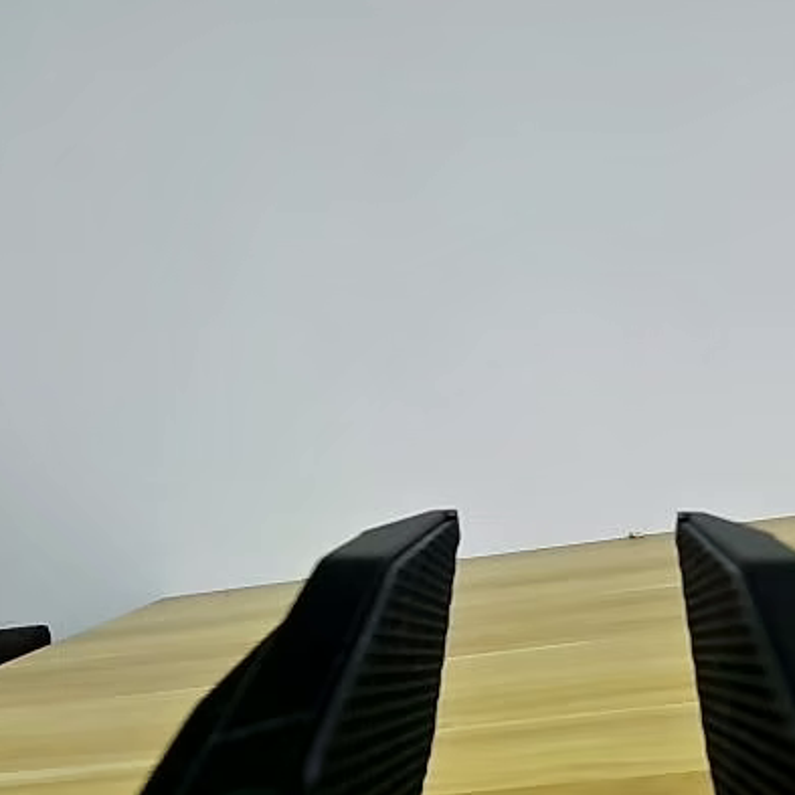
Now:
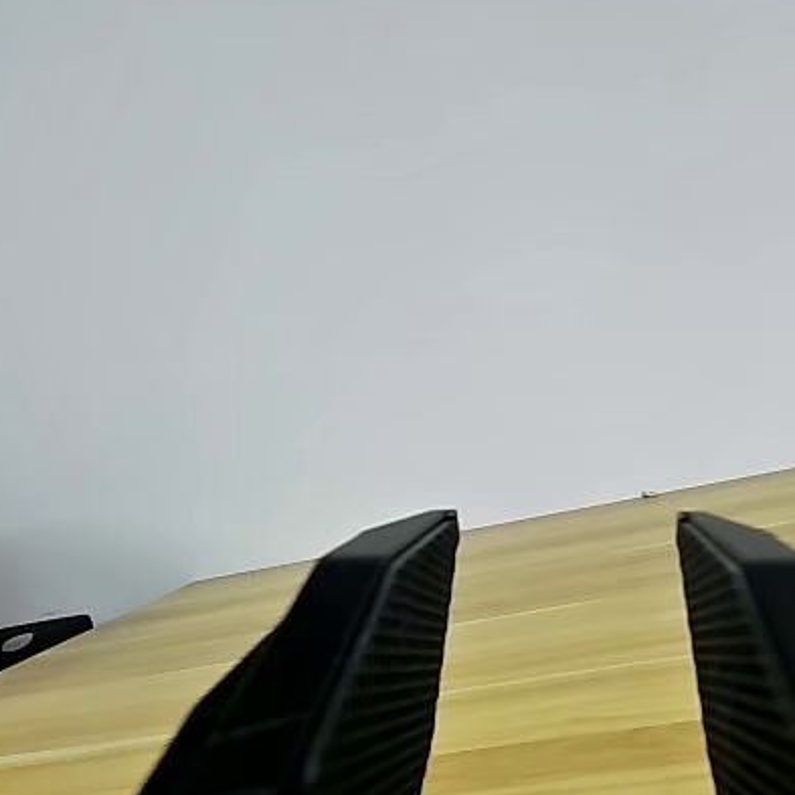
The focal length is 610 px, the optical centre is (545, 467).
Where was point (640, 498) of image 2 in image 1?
[627, 538]
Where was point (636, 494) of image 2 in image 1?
[623, 534]
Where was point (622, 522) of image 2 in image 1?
[610, 563]
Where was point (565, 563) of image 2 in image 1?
[556, 601]
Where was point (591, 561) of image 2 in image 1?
[582, 600]
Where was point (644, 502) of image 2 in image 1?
[632, 542]
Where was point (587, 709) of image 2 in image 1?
[591, 753]
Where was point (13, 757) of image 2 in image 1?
out of view
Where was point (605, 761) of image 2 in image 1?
out of view
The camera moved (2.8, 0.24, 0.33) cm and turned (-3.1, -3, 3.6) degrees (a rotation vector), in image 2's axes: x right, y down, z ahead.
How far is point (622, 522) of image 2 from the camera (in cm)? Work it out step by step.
Match in image 1: (610, 563)
Lens distortion: small
Without the rotation = (610, 563) rotated by (3.1, 3, -3.6) degrees = (647, 525)
Shift in x = 647 - 622 = 25 px
Pixels from centre = 647 - 545 = 102 px
Depth = (focal length * move right - pixels from centre * move ahead) / shift = (610 * 2.8 - 102 * 0.33) / 25 = (1708 - 33.66) / 25 = 1674.34 / 25 = 67.0 cm
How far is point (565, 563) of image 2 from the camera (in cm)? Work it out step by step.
Match in image 1: (556, 601)
Lens distortion: small
Without the rotation = (556, 601) rotated by (3.1, 3, -3.6) degrees = (595, 565)
Shift in x = 595 - 565 = 30 px
Pixels from centre = 595 - 545 = 50 px
Depth = (focal length * move right - pixels from centre * move ahead) / shift = (610 * 2.8 - 50 * 0.33) / 30 = (1708 - 16.5) / 30 = 1691.5 / 30 = 56.4 cm
